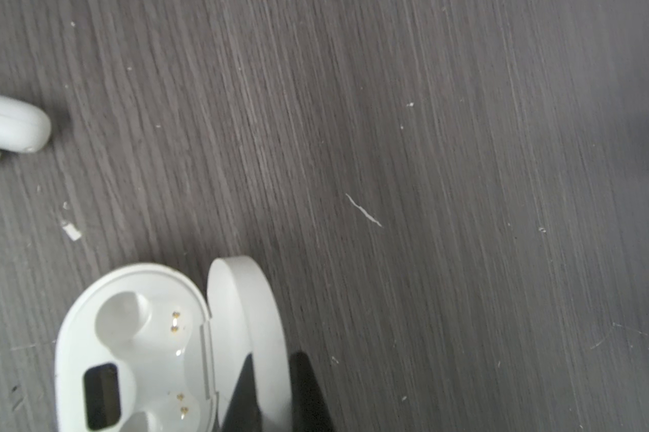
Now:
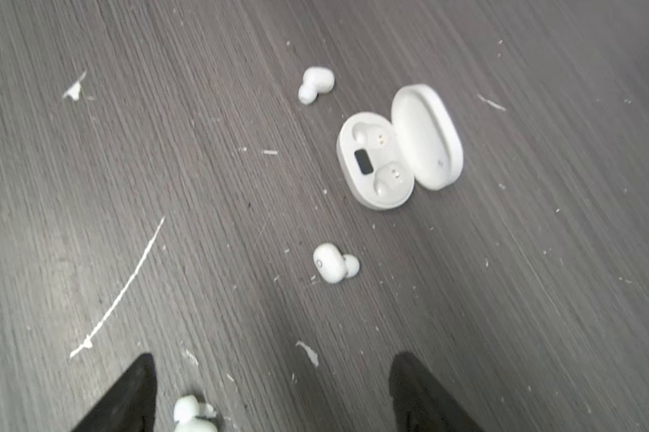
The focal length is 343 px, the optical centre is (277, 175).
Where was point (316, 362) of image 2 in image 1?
out of view
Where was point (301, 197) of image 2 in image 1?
out of view
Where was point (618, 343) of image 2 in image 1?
out of view
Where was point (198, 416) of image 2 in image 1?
out of view
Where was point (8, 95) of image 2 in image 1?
out of view
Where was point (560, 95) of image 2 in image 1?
[466, 210]
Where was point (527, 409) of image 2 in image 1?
out of view
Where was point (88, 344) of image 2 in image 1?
out of view
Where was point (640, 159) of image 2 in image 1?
[529, 318]
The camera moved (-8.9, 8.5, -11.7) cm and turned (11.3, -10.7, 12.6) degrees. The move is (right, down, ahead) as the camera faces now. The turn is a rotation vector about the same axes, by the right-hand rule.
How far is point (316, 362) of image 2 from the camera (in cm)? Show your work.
Match in image 1: out of view, so can't triangulate
Depth: about 19.1 cm
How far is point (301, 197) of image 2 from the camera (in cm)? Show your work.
Match in image 1: out of view, so can't triangulate
Depth: about 21.8 cm
